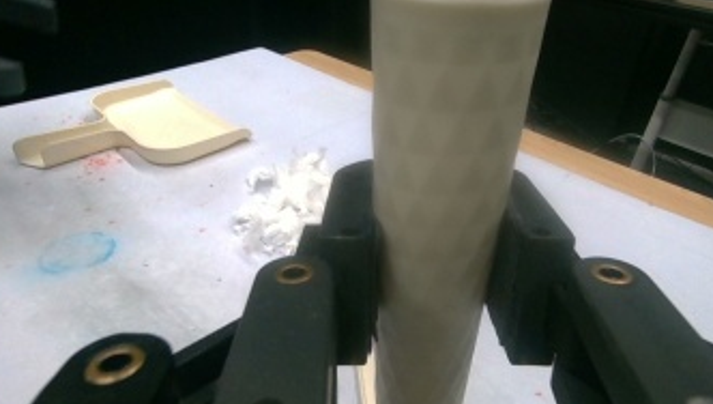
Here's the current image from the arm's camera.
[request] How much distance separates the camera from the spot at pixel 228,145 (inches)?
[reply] Roughly 19.0 in.
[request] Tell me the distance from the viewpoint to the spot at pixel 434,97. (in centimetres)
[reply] Roughly 6.6 cm.
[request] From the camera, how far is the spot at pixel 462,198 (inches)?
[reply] Roughly 2.9 in.
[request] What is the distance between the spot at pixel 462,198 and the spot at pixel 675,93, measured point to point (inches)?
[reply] Roughly 67.0 in.
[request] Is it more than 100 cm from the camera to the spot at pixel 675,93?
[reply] Yep.
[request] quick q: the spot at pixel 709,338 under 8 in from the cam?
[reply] Nope.
